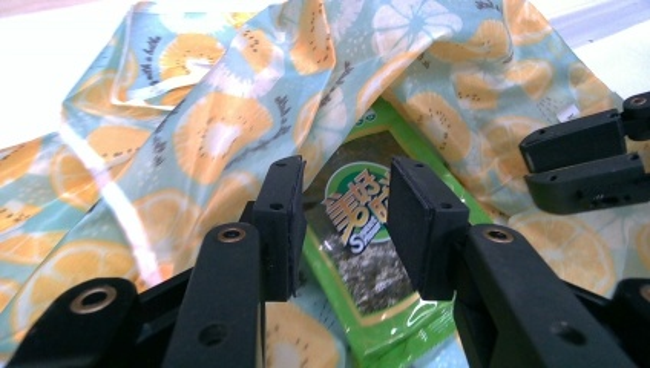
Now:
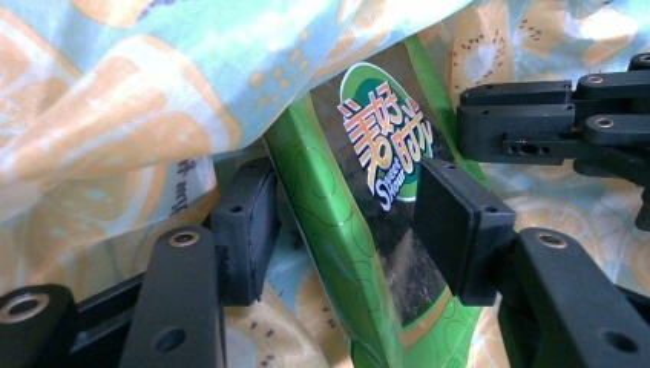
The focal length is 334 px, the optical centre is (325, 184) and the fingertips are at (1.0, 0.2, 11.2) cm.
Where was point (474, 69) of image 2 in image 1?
[435, 135]
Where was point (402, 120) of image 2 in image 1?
[379, 190]
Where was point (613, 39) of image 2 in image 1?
[535, 77]
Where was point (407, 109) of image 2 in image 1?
[384, 181]
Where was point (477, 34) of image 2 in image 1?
[418, 115]
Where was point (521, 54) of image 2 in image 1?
[474, 112]
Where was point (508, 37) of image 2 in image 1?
[448, 108]
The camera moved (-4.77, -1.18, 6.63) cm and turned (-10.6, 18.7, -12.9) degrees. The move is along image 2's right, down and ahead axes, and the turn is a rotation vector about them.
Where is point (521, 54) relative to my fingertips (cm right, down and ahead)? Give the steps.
Match in image 1: (474, 112)
Lens distortion: small
With the camera's turn undone = (474, 112) rotated by (10.6, -18.7, 12.9) degrees = (379, 77)
Shift in x = 379 - 521 = -142 px
Pixels from centre = 379 - 325 = 54 px
Depth = (focal length * move right - pixels from centre * move ahead) / shift = (334 * (-4.77) - 54 * 6.63) / (-142) = (-1593.18 - 358.02) / (-142) = -1951.2 / (-142) = 13.7 cm
Right of the camera ~ 8.2 cm
Down from the camera ~ -5.4 cm
From the fingertips = (right, down, depth) - fingertips = (8.2, -5.4, 13.7) - (1.0, 0.2, 11.2) = (7.2, -5.6, 2.5) cm
Between the fingers? no
